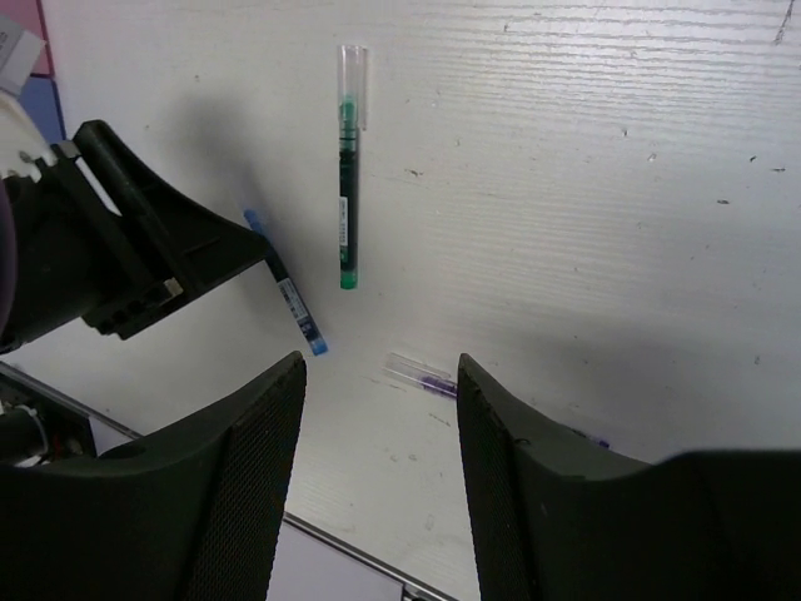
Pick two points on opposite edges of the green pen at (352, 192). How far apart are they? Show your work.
Real size ≈ 14.2 cm
Endpoints: (352, 45), (352, 288)
Size in the image = 288 - 45 = 243 px
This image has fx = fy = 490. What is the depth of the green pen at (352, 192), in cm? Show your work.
Distance from the camera = focal length * real size / size in the image = 490 * 14.2 / 243 = 28.6 cm
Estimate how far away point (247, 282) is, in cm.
36.9
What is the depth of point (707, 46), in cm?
20.0
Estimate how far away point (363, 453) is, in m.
0.36
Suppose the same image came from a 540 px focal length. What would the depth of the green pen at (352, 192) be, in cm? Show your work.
Distance from the camera = focal length * real size / size in the image = 540 * 14.2 / 243 = 31.6 cm
